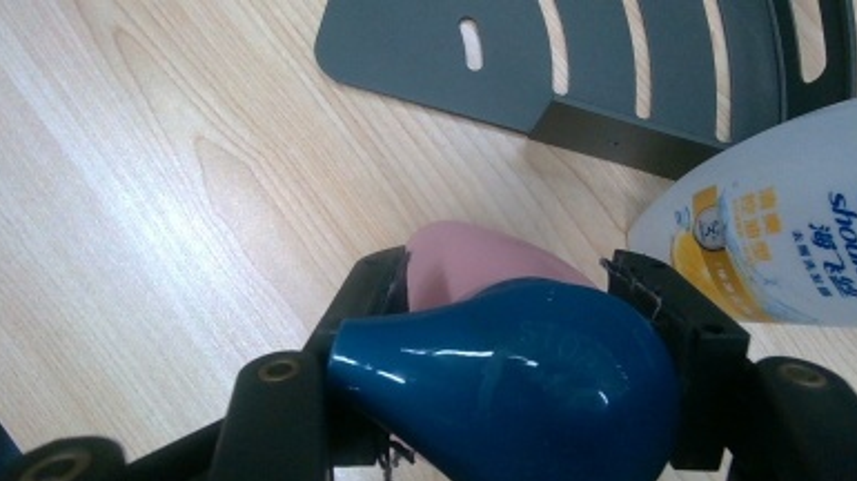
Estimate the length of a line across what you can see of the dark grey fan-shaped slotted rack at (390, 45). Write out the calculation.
Actual size ~ 19.9 cm
Opposite edges: (370, 89), (855, 89)
Size in pixels = 855 - 370 = 485 px
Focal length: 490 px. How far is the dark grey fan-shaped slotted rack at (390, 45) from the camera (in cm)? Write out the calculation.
Distance = focal length * actual size / size in pixels = 490 * 19.9 / 485 = 20.1 cm
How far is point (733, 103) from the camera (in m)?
0.230
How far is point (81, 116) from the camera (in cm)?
20.2
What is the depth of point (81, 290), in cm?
19.7
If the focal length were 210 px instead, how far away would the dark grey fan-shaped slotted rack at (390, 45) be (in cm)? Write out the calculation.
Distance = focal length * actual size / size in pixels = 210 * 19.9 / 485 = 8.6 cm
